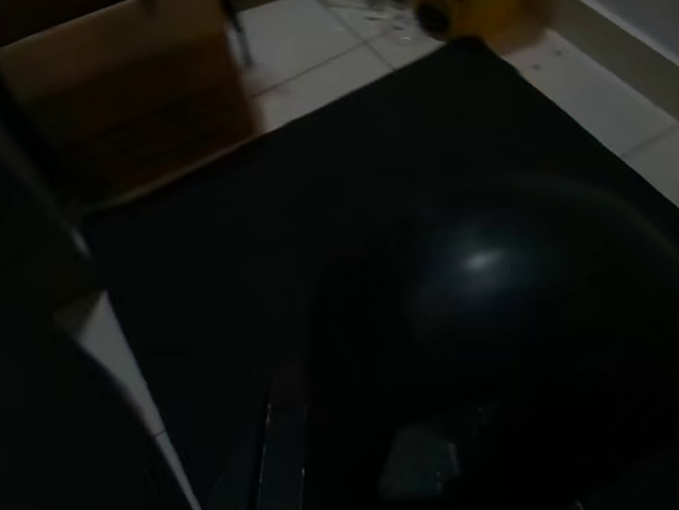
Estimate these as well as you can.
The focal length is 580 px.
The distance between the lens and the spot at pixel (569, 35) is 118.9 cm.
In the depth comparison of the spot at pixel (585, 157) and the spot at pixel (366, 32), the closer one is the spot at pixel (585, 157).
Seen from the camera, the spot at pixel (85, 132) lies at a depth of 94.6 cm.
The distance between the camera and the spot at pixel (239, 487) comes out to 6.8 cm.
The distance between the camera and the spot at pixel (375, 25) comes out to 129.7 cm.
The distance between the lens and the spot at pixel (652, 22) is 103.2 cm.
